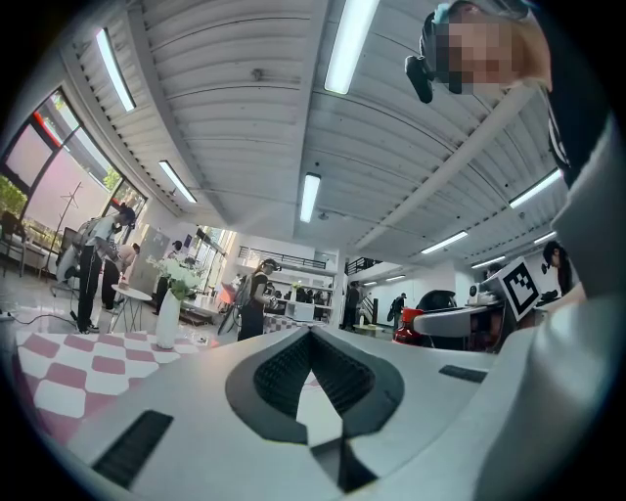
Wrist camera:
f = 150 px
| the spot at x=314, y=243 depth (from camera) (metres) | 4.13 |
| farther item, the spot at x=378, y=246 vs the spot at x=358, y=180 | spot at x=378, y=246 |
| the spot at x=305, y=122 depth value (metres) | 1.25 |
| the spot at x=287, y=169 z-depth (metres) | 2.16 |
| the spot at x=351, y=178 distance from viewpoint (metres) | 2.17 |
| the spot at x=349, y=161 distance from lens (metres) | 1.89 |
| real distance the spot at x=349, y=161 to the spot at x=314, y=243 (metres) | 2.53 |
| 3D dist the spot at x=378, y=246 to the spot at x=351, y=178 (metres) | 2.58 |
